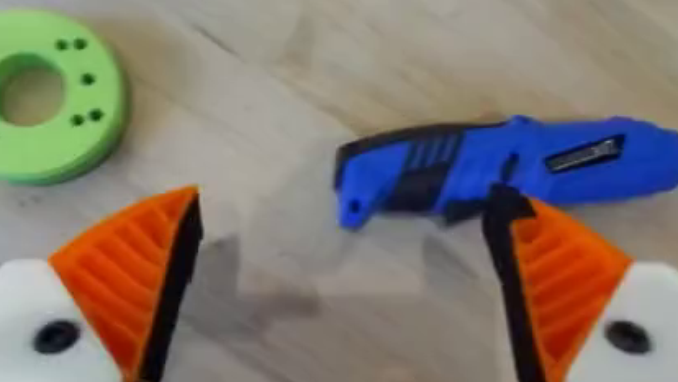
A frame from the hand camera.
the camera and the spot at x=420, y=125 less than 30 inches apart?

yep

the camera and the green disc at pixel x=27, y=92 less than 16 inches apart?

yep

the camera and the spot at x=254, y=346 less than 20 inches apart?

yep

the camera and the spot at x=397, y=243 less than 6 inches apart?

nope

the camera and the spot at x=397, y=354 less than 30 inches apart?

yep

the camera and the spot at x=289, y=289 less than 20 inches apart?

yep

